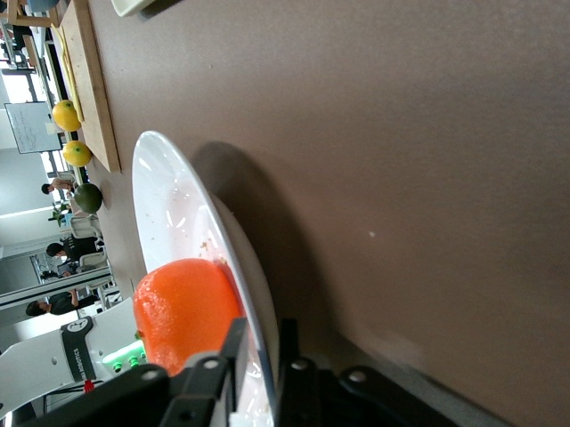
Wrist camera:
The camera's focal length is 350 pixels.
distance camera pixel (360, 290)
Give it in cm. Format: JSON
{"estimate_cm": 12.7}
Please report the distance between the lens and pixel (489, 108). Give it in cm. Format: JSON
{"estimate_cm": 7.6}
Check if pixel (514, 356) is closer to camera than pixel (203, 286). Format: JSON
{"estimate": true}
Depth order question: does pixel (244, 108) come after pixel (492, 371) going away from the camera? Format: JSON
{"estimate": true}
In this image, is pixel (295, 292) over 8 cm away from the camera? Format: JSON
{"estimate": true}
